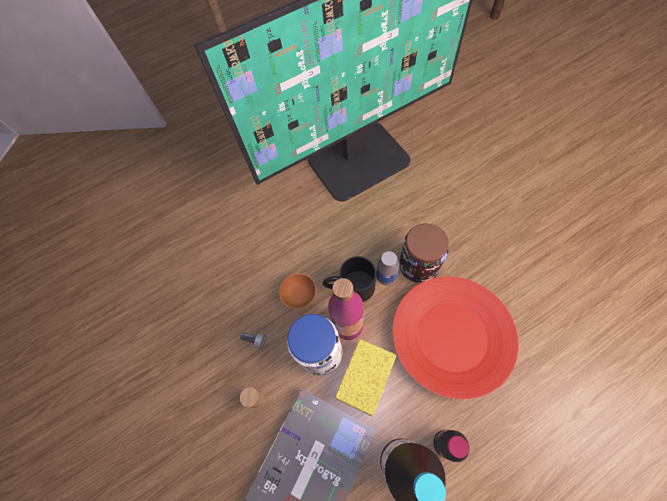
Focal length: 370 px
| distance from the surface at (413, 360) to the sponge at (365, 377) | 10.3 cm |
| estimated depth of the sponge at (365, 377) | 67.0 cm |
| camera range to the monitor at (332, 83) | 67.8 cm |
